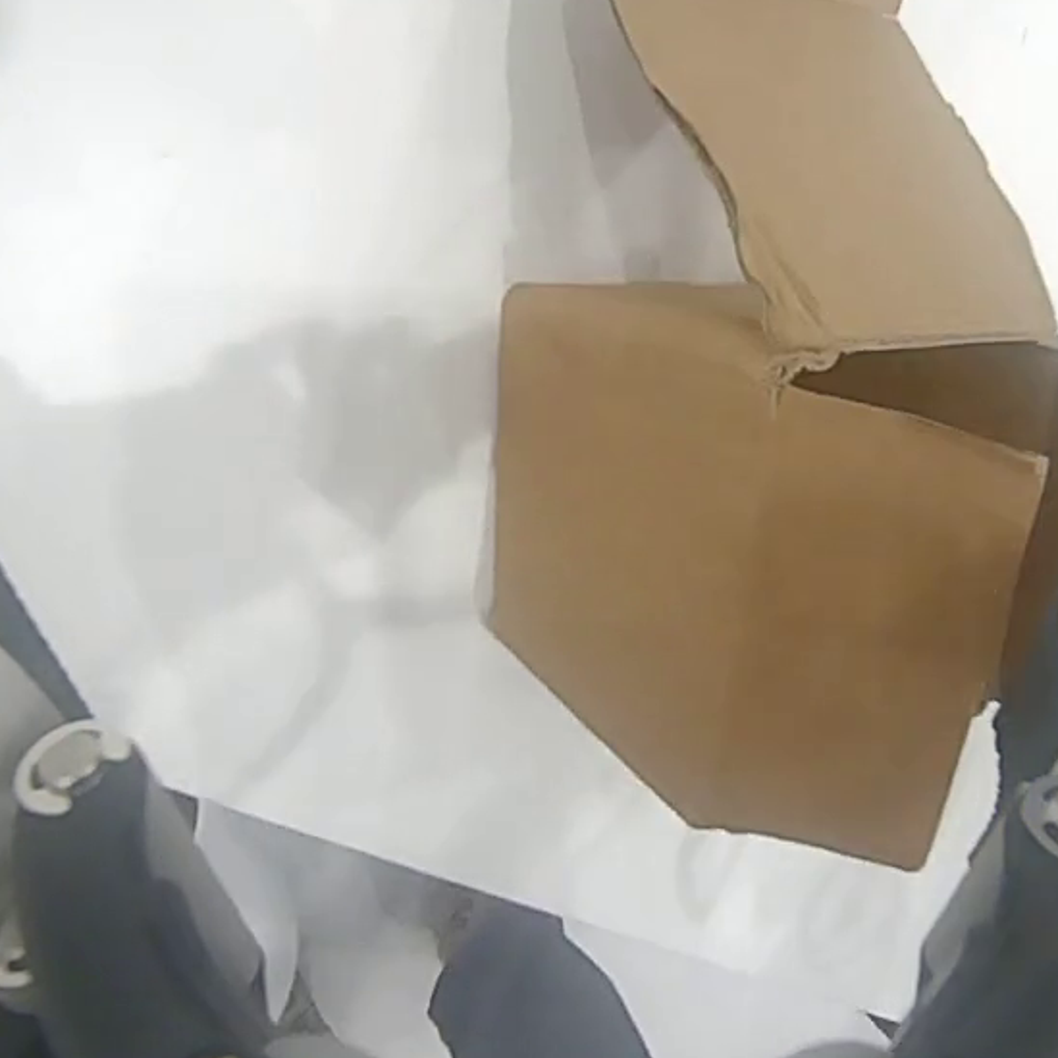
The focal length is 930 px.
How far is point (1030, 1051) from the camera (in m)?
0.068
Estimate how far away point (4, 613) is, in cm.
9.2
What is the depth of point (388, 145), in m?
0.172
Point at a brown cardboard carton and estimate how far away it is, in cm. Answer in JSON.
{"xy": [791, 509], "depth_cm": 14.1}
